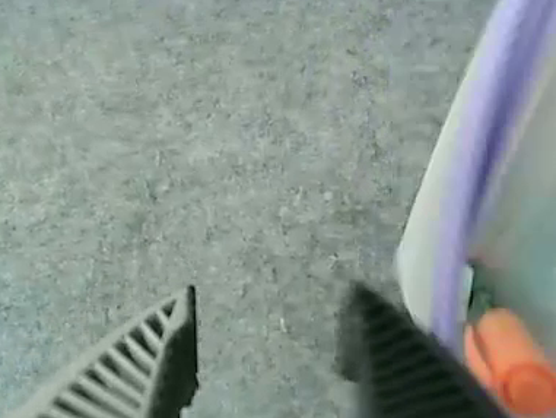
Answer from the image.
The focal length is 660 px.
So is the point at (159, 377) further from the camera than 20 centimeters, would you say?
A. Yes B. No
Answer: B. No
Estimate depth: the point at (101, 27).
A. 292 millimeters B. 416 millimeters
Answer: B. 416 millimeters
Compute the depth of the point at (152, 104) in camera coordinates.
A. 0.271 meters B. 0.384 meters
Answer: B. 0.384 meters
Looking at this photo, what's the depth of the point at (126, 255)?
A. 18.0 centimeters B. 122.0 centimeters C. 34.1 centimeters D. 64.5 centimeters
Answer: C. 34.1 centimeters
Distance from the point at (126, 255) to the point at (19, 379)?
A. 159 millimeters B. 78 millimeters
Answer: B. 78 millimeters
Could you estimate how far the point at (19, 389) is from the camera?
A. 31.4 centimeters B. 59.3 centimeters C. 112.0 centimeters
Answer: A. 31.4 centimeters
